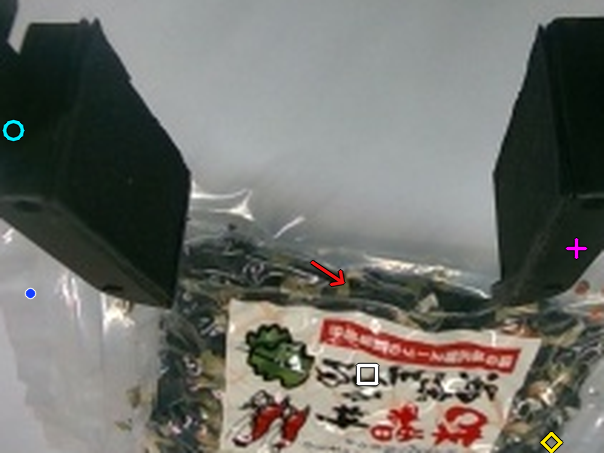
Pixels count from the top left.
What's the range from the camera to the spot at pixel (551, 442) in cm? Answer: 26.4
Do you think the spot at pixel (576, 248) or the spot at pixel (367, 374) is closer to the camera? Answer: spot at pixel (576, 248)
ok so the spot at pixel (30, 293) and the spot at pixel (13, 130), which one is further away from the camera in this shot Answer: spot at pixel (30, 293)
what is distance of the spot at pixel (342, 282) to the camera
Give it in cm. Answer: 22.1
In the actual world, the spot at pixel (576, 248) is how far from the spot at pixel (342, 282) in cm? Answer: 13.9
